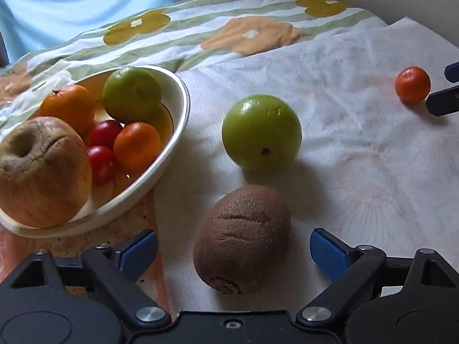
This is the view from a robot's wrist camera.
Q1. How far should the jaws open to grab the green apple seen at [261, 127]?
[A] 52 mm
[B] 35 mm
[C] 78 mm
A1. A

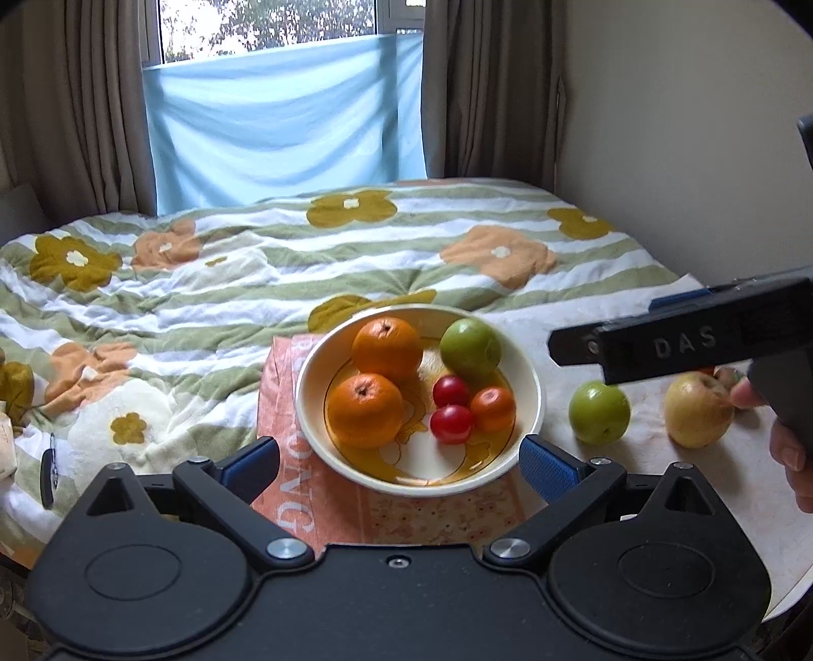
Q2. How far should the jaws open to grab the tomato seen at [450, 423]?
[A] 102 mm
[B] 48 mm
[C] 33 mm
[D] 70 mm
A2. C

